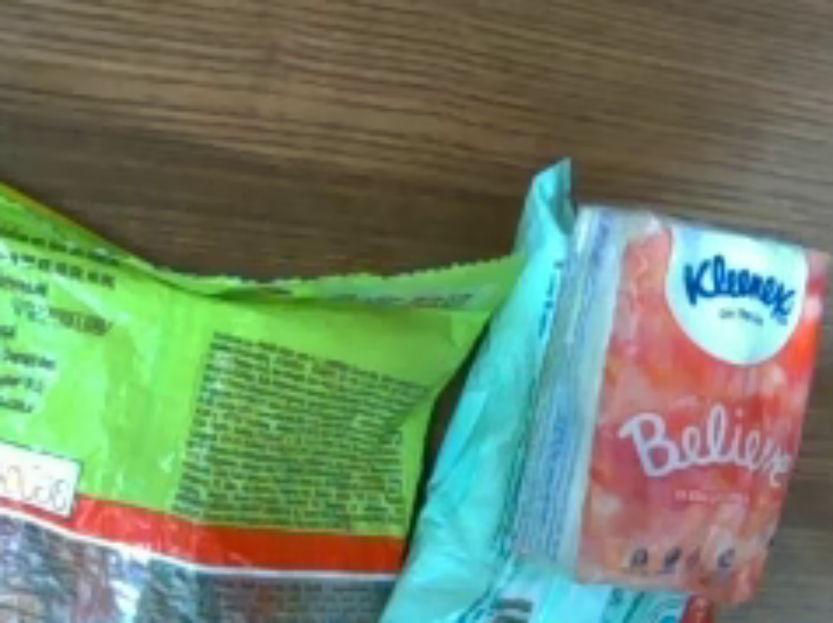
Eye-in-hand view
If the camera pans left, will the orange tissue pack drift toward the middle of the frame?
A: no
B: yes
A
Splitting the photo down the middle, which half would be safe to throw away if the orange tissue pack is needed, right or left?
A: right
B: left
B
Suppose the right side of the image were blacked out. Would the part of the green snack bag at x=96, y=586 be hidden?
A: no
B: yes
A
